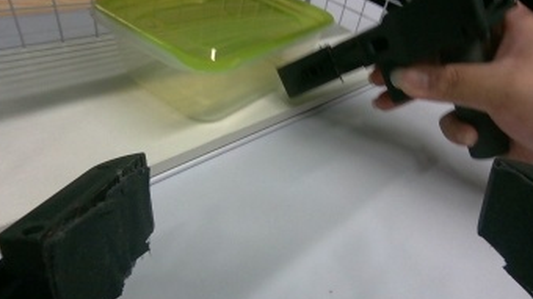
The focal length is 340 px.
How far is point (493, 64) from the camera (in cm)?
18.5
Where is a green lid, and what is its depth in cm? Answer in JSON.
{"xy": [220, 19], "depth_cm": 27.5}
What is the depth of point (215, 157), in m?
0.222
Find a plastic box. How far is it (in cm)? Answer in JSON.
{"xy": [195, 71], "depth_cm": 18.4}
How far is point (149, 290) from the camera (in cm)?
15.1
